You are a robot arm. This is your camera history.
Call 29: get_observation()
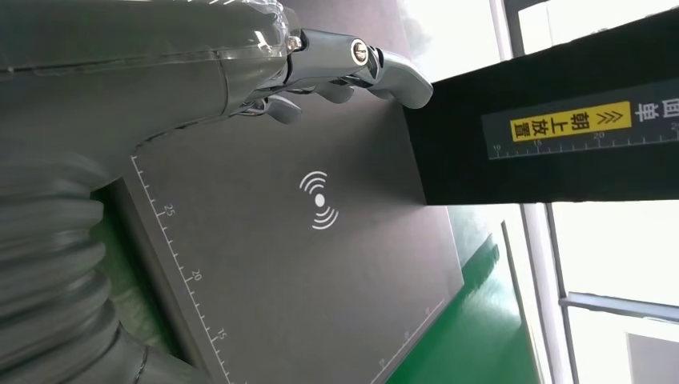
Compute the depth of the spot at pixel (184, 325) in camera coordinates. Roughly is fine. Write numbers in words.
Twenty-one centimetres
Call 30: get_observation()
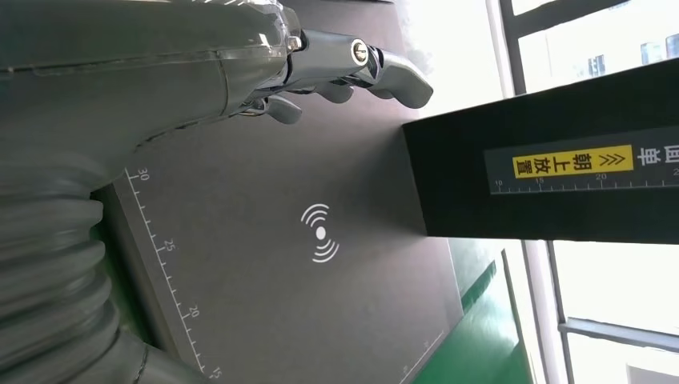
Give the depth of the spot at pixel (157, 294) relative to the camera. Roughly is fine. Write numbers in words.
Nineteen centimetres
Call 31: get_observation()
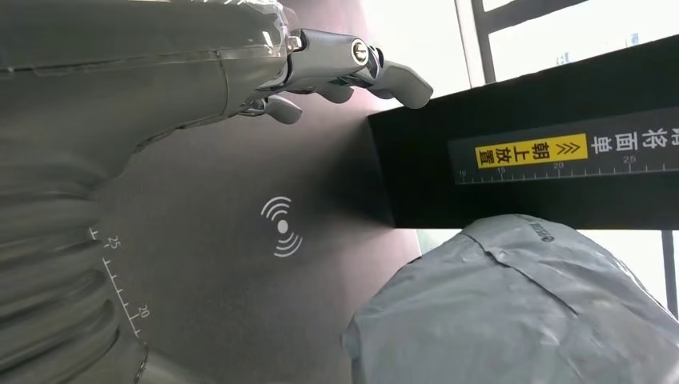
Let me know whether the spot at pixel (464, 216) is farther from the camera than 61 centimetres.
No
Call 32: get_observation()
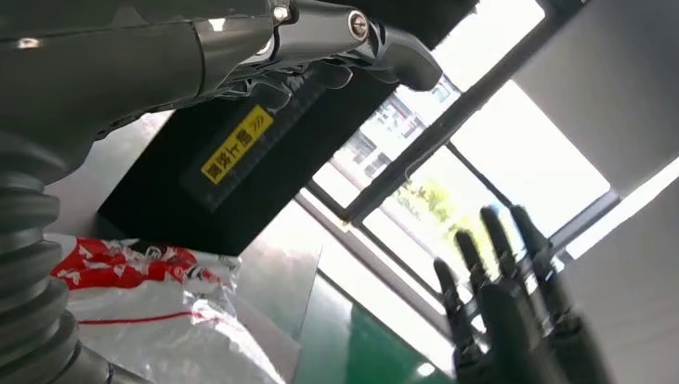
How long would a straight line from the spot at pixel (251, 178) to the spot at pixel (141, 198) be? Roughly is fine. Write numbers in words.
Eleven centimetres
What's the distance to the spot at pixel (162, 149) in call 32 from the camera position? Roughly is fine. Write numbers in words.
Thirty-six centimetres
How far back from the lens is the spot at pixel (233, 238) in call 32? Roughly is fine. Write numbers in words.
Thirty-eight centimetres
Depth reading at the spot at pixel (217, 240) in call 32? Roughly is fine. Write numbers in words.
Thirty-eight centimetres
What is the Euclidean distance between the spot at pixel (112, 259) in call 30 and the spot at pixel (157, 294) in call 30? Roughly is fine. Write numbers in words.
Three centimetres
